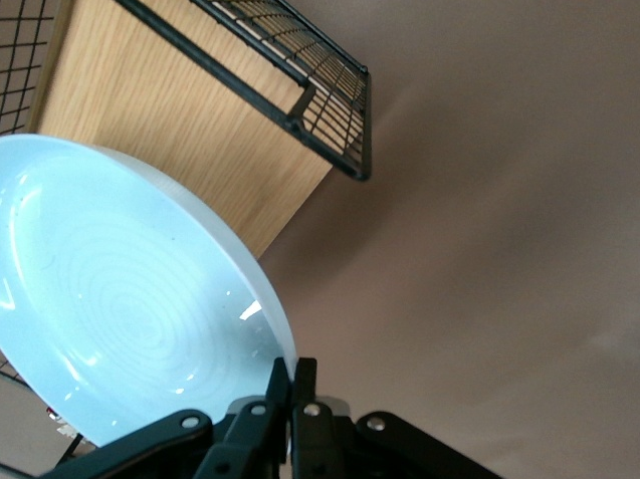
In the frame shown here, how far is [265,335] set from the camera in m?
0.155

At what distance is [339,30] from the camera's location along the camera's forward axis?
321mm

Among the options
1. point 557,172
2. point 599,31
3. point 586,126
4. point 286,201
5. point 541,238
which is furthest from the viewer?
point 541,238

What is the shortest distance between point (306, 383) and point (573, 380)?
50.0cm

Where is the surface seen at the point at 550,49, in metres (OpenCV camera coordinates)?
(0.185, -0.153, 0.309)

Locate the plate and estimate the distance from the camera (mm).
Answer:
(119,310), 180 mm

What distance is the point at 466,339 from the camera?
475 mm

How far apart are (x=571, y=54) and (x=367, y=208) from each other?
0.214m

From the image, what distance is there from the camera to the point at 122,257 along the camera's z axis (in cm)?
16.4

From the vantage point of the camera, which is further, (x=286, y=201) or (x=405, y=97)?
(x=405, y=97)

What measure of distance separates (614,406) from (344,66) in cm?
55.3

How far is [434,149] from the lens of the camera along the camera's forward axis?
1.183 ft

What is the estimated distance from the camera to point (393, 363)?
20.19 inches

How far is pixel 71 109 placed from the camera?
0.212m

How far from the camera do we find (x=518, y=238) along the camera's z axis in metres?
0.396

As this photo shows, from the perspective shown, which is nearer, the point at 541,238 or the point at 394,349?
the point at 541,238

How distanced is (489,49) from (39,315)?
0.360 m

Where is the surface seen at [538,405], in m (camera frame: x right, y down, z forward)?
(0.297, 0.226, 0.521)
